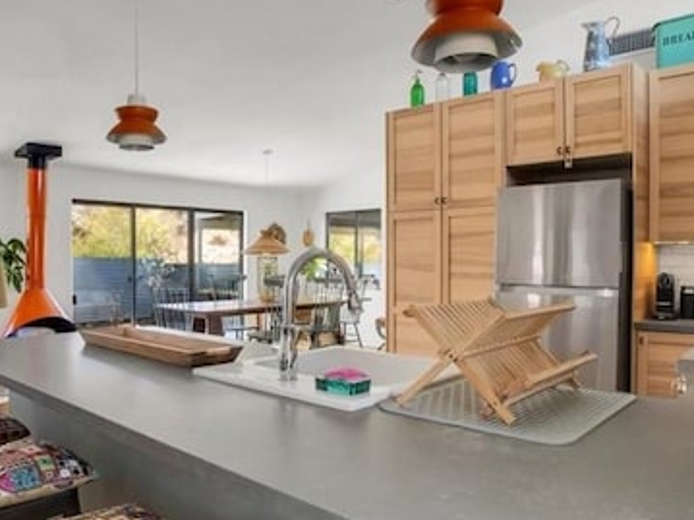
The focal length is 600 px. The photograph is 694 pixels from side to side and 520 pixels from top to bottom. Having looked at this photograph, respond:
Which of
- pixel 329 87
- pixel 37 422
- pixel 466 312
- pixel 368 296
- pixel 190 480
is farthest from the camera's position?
pixel 368 296

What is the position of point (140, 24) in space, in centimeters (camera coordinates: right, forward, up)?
(-127, 357, 144)

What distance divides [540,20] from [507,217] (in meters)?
1.55

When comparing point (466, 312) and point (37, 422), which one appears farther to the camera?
point (37, 422)

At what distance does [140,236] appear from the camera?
7.58m

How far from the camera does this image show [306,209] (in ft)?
30.2

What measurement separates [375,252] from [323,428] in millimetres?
7348

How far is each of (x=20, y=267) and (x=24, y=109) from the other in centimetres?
199

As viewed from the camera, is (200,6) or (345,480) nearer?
(345,480)

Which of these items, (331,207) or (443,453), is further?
(331,207)

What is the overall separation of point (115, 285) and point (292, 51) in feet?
14.1

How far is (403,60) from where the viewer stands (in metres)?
4.79

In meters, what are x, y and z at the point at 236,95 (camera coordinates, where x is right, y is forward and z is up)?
(-0.96, 5.08, 1.40)

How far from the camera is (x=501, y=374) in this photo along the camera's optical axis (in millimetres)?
1225

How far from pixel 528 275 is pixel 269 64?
8.13 ft

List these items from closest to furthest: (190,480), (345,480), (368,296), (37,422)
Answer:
(345,480), (190,480), (37,422), (368,296)

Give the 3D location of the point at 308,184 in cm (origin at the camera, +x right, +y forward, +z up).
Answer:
(-59, 880, 110)

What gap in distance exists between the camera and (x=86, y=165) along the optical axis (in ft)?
22.1

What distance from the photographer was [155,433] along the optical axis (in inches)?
41.7

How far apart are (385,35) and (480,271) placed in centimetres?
179

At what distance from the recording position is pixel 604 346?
10.5 ft

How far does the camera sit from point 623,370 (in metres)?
3.23

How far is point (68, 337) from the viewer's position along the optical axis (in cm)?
236
